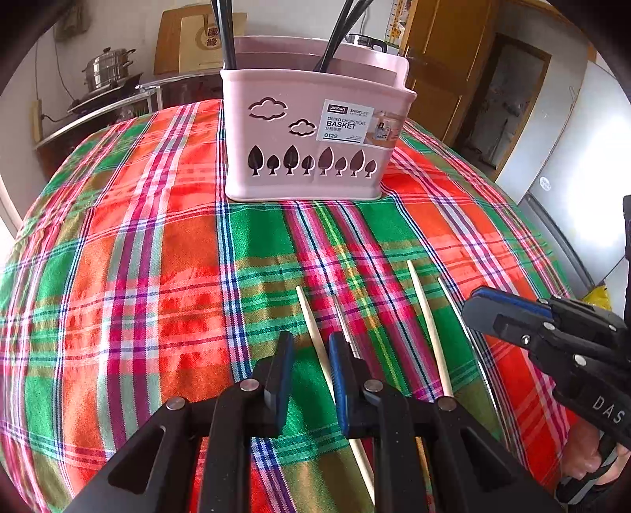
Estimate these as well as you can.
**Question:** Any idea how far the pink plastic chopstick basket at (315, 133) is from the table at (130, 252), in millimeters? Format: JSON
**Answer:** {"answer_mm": 161}

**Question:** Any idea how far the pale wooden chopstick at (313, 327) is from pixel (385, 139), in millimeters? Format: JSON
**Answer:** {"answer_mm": 155}

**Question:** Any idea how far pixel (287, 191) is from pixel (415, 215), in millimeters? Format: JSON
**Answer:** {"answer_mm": 121}

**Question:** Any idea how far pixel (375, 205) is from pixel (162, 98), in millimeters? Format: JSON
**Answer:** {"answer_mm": 1103}

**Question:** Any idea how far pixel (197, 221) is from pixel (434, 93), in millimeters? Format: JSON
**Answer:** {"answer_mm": 1605}

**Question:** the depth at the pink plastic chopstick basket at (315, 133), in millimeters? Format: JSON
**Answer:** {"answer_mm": 157}

